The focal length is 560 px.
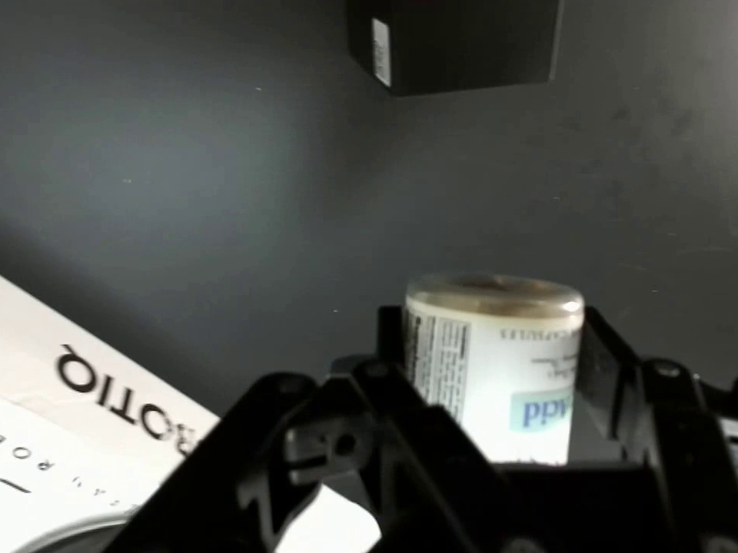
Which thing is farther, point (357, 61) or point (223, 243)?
point (223, 243)

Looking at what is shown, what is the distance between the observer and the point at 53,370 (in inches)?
14.04

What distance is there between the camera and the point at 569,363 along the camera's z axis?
14.8 cm

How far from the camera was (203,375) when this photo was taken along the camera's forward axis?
433 mm

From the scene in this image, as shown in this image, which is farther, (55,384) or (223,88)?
(55,384)

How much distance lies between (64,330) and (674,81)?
1.455ft

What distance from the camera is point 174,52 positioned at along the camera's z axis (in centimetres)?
31.2

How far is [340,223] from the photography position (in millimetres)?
388

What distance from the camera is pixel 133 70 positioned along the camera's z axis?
1.024ft

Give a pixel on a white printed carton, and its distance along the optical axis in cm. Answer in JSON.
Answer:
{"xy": [47, 362], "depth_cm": 35.7}

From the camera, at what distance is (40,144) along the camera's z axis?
1.061 feet

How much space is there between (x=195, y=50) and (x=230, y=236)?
0.117 meters

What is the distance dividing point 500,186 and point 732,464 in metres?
0.328

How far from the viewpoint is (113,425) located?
1.221 feet

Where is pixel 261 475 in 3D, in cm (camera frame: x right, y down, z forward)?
(-1.8, 3.3, 9.5)

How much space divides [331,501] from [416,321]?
424mm

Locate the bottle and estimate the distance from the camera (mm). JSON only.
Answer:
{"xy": [500, 377], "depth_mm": 144}

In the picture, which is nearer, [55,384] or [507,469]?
[507,469]

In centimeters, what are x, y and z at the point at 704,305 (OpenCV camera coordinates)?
(31.0, 2.7, 51.1)
